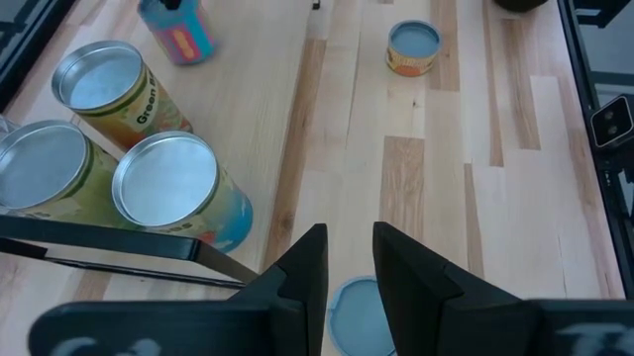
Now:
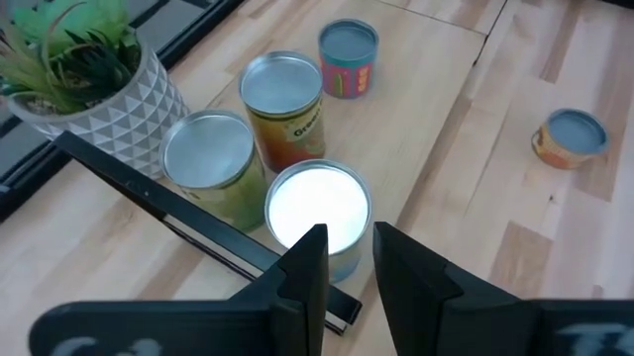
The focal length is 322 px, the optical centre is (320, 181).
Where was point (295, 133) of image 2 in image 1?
[138, 121]
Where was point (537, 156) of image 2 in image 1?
[394, 72]
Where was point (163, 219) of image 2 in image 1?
[45, 255]
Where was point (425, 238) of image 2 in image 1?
[317, 178]
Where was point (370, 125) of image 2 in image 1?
[231, 92]
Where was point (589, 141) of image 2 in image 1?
[430, 45]
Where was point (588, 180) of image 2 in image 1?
[439, 78]
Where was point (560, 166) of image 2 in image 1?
[414, 74]
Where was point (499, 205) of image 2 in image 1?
[373, 125]
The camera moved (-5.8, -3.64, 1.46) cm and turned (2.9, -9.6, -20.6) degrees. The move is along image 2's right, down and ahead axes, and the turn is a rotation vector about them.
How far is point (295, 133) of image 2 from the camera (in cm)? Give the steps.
Same point in image 1: (138, 121)
Lens distortion: small
Without the rotation = (138, 121) rotated by (-2.9, 9.6, 20.6) degrees = (231, 95)
Shift in x = 231 - 295 = -64 px
Pixels from centre = 231 - 320 = -89 px
Depth = (focal length * move right - pixels from centre * move ahead) / shift = (322 * (-5.8) - (-89) * 1.46) / (-64) = (-1867.6 - (-129.94)) / (-64) = -1737.66 / (-64) = 27.2 cm
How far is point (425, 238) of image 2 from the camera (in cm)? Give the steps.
Same point in image 1: (317, 178)
Lens distortion: small
Without the rotation = (317, 178) rotated by (-2.9, 9.6, 20.6) degrees = (369, 203)
Shift in x = 369 - 425 = -56 px
Pixels from centre = 369 - 320 = 49 px
Depth = (focal length * move right - pixels from centre * move ahead) / shift = (322 * (-5.8) - 49 * 1.46) / (-56) = (-1867.6 - 71.54) / (-56) = -1939.14 / (-56) = 34.6 cm
